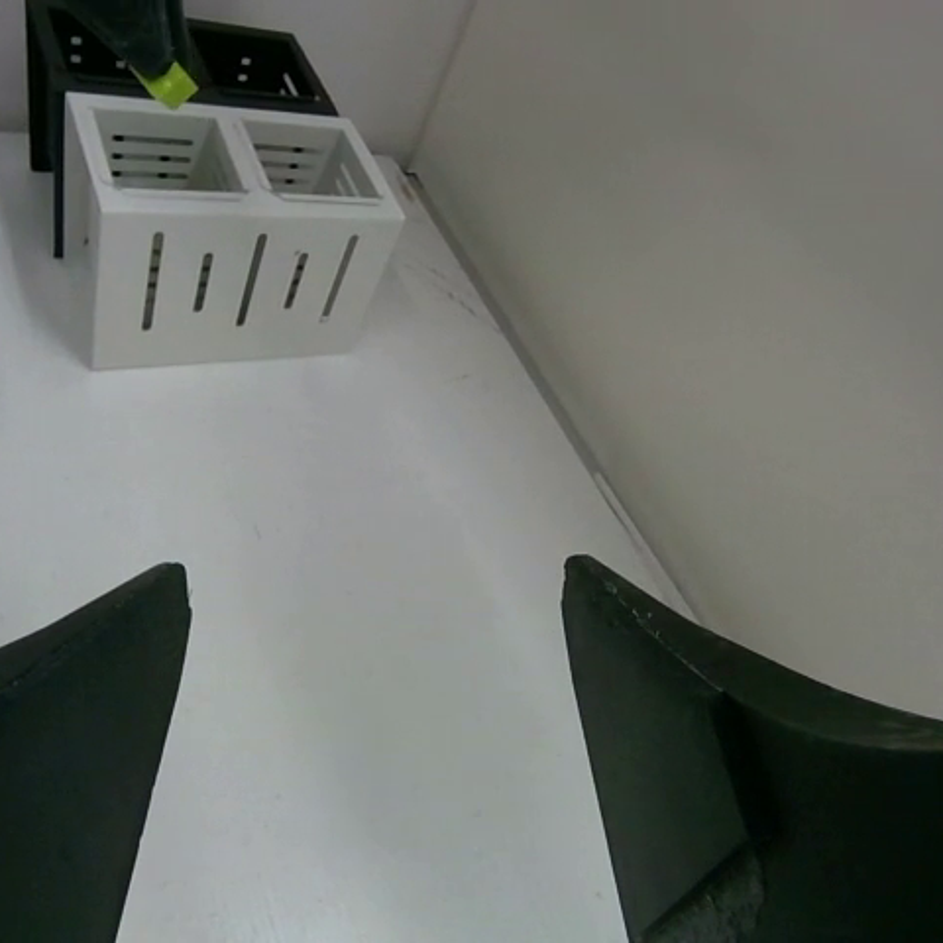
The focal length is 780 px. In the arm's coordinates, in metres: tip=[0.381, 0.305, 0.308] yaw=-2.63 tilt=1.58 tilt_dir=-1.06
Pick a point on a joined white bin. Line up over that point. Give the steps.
Joined white bin: at (230, 230)
Where the gripper would land: (170, 895)
Error right in the image ≈ -0.042 m (as if seen from straight overhead; perspective puts the point's pixel right of the landing spot)
Error up in the image ≈ 0.322 m
Image right, in the arm's axes = (cos(yaw), sin(yaw)) = (cos(-2.63), sin(-2.63)) = (-0.872, -0.490)
Image up, in the arm's axes = (-sin(yaw), cos(yaw)) = (0.490, -0.872)
Move = error right × image right + error up × image up = -0.042 × (-0.872, -0.490) + 0.322 × (0.490, -0.872) = (0.194, -0.260) m
Target = tip + move = (0.381, 0.305) + (0.194, -0.260) = (0.575, 0.045) m
Length of the move = √(0.194² + (-0.260)²) = 0.324 m
Lined up before moving (within 0.02 m)? 0.324 ≥ 0.02, so no
